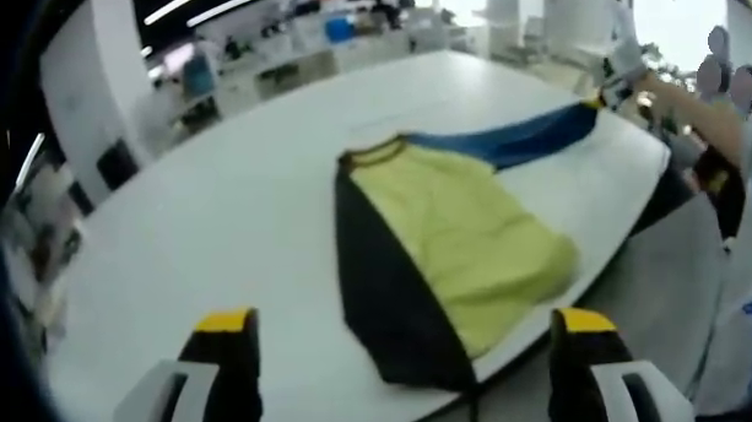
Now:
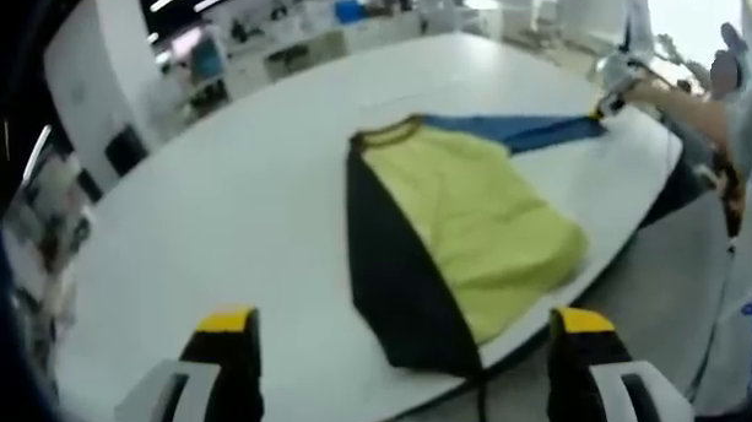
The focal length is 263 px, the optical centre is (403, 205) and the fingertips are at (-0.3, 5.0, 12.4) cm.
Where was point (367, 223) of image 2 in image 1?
[356, 241]
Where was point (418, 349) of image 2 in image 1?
[411, 364]
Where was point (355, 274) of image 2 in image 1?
[345, 291]
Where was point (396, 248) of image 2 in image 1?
[386, 265]
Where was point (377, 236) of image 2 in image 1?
[366, 253]
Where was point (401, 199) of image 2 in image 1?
[390, 217]
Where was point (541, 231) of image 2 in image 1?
[529, 244]
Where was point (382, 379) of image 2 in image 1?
[376, 395]
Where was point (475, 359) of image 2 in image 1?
[468, 372]
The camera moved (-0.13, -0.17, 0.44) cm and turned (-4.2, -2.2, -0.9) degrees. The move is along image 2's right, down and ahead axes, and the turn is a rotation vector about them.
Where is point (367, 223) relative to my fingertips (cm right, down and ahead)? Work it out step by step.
Match in image 1: (356, 241)
Lens distortion: small
Without the rotation = (356, 241) rotated by (4.2, 2.2, 0.9) degrees = (366, 221)
Disparity in y = 221 − 223 = -2 px, too small to triangulate
Depth ≈ 34.5 cm
Right of the camera = (x − centre x) × depth / focal length = (367 − 403) × 34.5 / 263 = -4.7 cm
Down from the camera = (y − centre y) × depth / focal length = (223 − 205) × 34.5 / 263 = 2.4 cm
Offset = (right, down, depth) − fingertips = (-4.7, 2.4, 34.5) − (-0.3, 5.0, 12.4) = (-4.4, -2.6, 22.1) cm
Would the fingertips close on that exact spot? no
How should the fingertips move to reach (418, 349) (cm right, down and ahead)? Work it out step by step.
Match in image 1: (411, 364)
Lens distortion: too large to triangulate
Depth ≈ 22.7 cm
Right of the camera ≈ 1.5 cm
Down from the camera ≈ 13.9 cm
Offset = (right, down, depth) − fingertips = (1.5, 13.9, 22.7) − (-0.3, 5.0, 12.4) = (1.8, 8.9, 10.3) cm
Would the fingertips close on that exact spot? no
